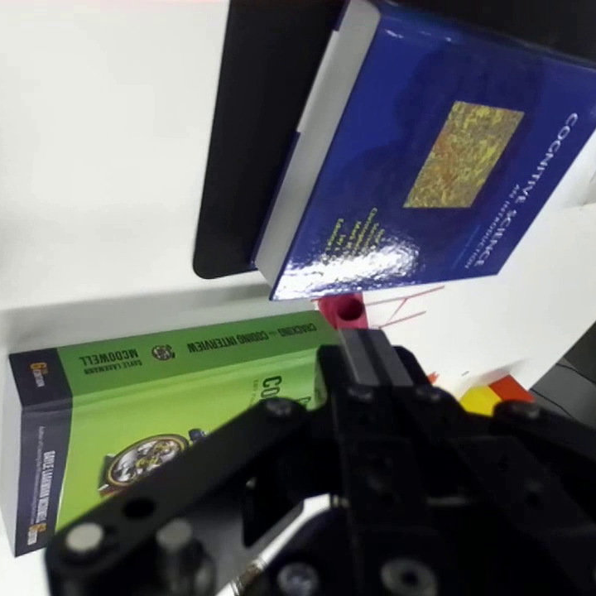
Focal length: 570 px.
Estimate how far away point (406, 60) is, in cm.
30.3
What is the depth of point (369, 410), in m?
0.116
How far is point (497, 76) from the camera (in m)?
0.346
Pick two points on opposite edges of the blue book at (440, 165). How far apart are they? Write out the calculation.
Actual size ≈ 18.4 cm
Edges: (399, 286), (486, 33)
Size in the image = √((486 - 399)² + (286 - 33)²) = 268 px
